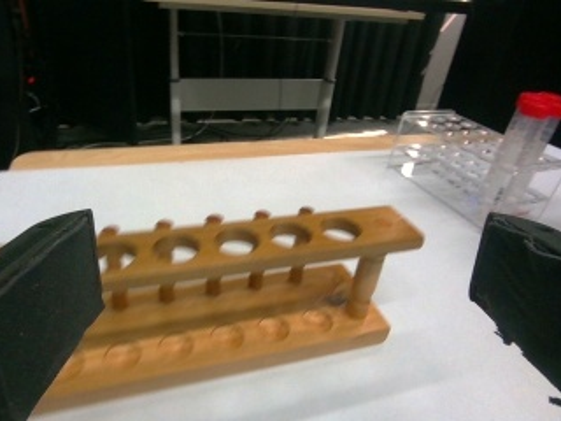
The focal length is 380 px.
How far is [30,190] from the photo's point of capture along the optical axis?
1.179ft

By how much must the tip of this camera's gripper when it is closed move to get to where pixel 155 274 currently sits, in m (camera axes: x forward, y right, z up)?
(0.052, -0.056, -0.021)

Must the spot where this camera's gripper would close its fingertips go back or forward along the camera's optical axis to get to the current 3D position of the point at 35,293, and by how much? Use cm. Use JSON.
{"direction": "back", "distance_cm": 5.1}

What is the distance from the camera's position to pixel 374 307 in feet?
0.86

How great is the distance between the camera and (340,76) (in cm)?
237.3

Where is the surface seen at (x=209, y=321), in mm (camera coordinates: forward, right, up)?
(234, -44, -69)

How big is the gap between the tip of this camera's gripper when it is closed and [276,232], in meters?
0.10

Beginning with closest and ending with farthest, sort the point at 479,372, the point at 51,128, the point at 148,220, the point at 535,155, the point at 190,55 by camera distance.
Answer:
the point at 479,372 < the point at 148,220 < the point at 535,155 < the point at 51,128 < the point at 190,55

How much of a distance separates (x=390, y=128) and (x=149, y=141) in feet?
4.95

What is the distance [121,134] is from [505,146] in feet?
5.24

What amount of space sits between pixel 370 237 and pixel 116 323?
0.16 meters

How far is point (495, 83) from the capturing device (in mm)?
1409

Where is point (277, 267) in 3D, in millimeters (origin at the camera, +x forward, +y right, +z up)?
(189, -2, -28)

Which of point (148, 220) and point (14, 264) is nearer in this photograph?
point (14, 264)

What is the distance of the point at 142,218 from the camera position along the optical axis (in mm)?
343

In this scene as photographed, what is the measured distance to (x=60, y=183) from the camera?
1.237ft

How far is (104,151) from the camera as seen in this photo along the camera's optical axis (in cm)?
49.4

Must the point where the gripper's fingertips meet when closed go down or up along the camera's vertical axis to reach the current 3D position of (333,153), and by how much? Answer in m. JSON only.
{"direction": "up", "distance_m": 0.085}

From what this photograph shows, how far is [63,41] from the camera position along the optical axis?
5.240ft

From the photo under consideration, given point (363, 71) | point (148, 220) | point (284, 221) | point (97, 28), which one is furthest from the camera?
point (363, 71)

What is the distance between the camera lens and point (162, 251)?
7.36 inches

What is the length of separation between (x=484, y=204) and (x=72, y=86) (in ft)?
6.05

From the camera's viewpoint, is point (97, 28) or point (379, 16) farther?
point (97, 28)

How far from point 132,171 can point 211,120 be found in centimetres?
191.7

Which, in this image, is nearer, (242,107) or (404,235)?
(404,235)

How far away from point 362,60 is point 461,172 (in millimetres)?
2161

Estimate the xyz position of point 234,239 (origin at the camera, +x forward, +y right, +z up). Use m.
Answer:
(0.205, -0.025, -0.016)
